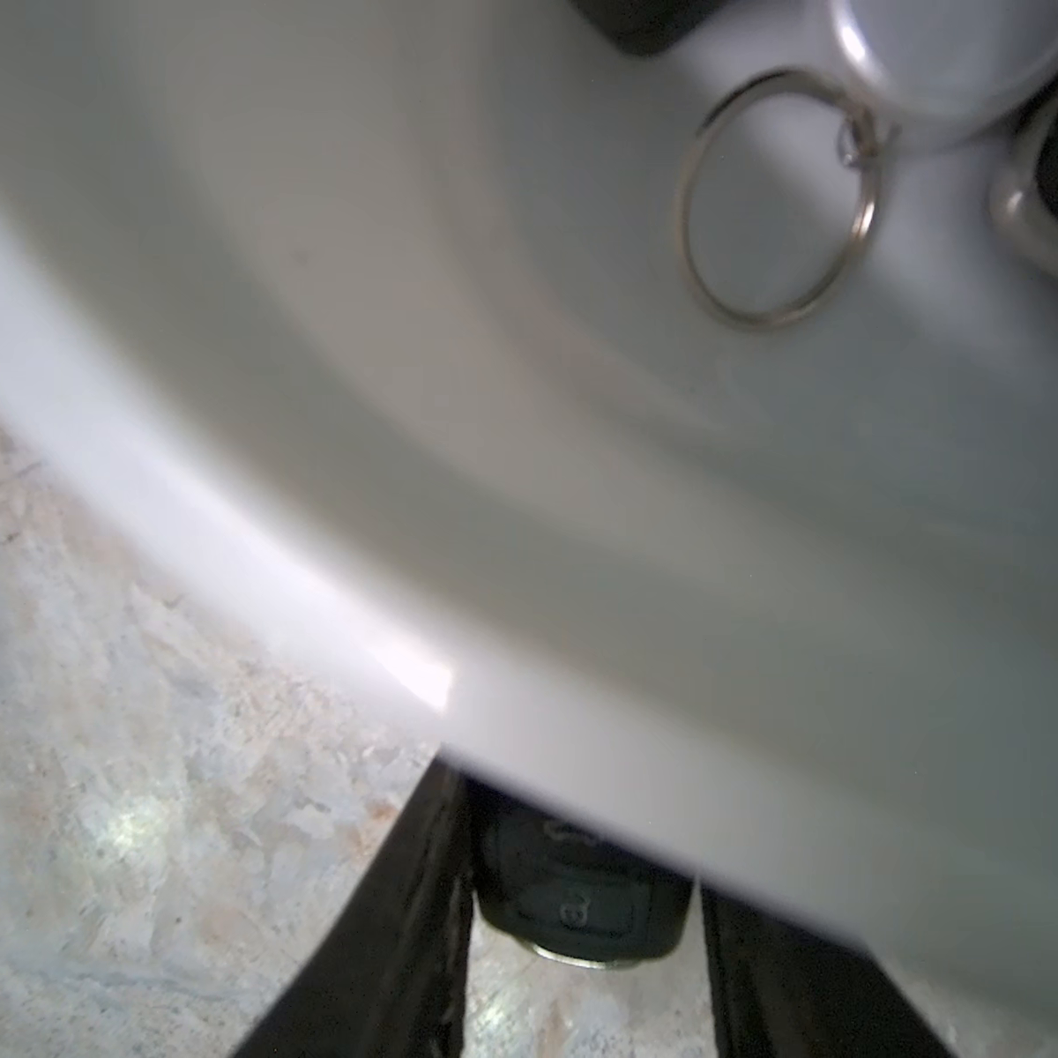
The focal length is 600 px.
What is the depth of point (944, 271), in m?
0.080
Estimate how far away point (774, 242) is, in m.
0.081
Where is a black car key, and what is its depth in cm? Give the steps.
Position in the image: (564, 890)
Opposite edges: (475, 852), (677, 942)
Size in pixels = sqrt((677 - 475)**2 + (942 - 852)**2) = 221 px
Actual size ~ 3.0 cm
Distance = focal length * actual size / size in pixels = 600 * 3.0 / 221 = 8.1 cm
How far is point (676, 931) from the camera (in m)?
0.083
